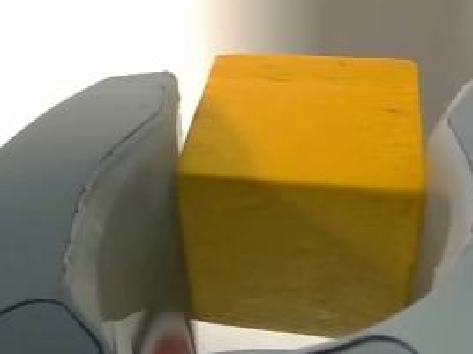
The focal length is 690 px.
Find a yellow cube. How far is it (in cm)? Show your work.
Pixel: (302, 150)
Edge pixels: (179, 189), (423, 200)
Span in pixels = sqrt((423 - 179)^2 + (200 - 189)^2) = 244 px
Actual span: about 3.6 cm
Distance = focal length * actual span / span in pixels = 690 * 3.6 / 244 = 10.2 cm
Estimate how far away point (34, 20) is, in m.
0.233
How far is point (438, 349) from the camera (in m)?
0.061
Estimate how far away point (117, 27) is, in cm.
22.7
